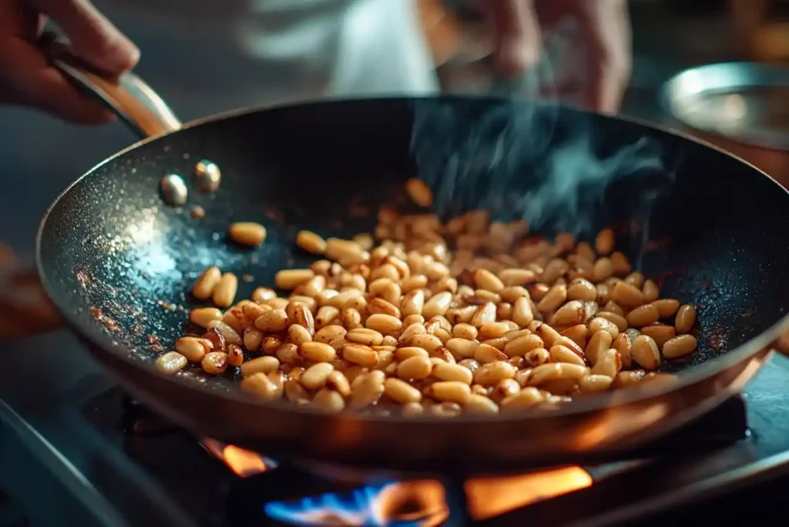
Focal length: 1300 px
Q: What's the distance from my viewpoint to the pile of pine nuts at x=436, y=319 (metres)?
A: ~0.415 metres.
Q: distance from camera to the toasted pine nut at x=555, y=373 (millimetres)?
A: ~367 millimetres.
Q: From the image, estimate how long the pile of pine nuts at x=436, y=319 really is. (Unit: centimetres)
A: ~17.0 centimetres.
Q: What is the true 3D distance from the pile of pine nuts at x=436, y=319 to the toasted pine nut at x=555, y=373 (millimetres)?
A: ~59 millimetres.
